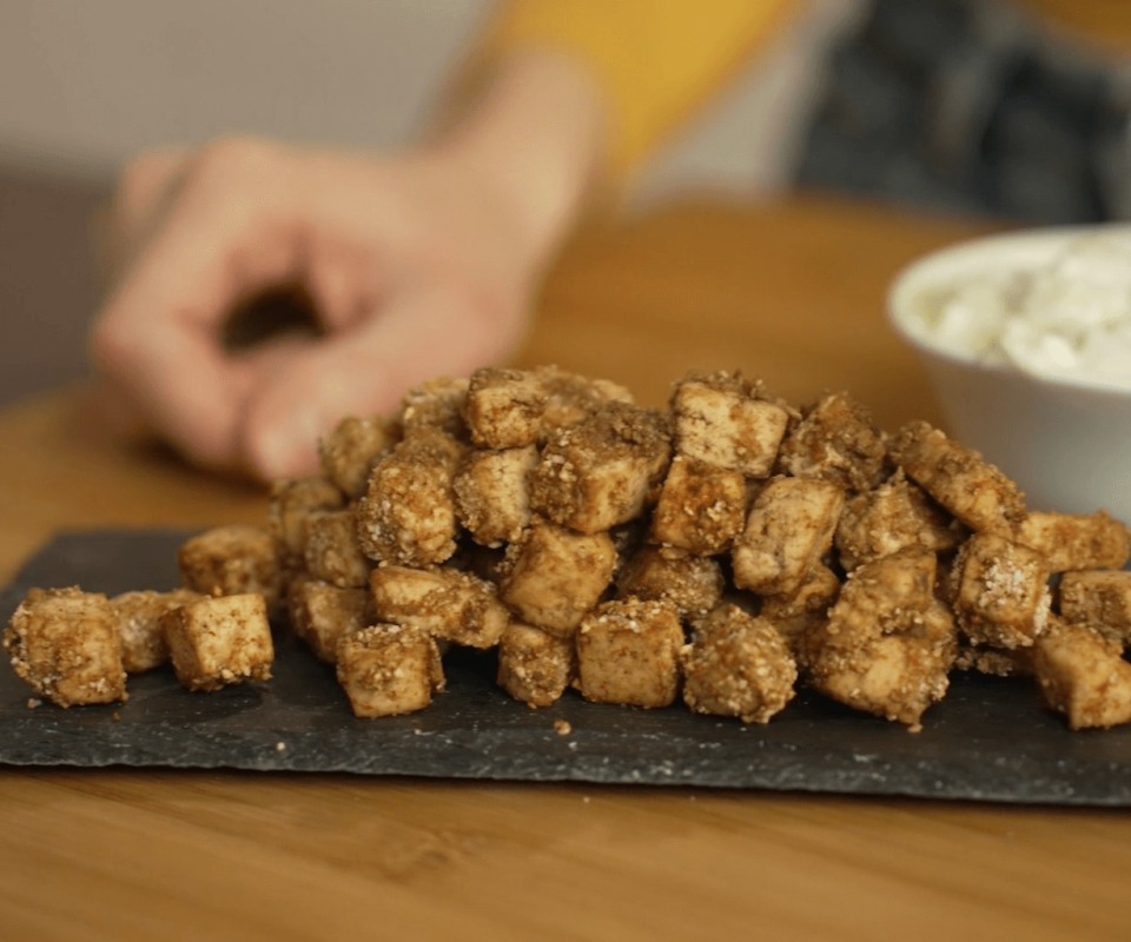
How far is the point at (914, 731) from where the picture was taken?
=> 33.0 cm
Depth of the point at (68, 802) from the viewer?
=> 32.8 cm
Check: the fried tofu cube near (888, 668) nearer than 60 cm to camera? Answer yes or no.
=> yes
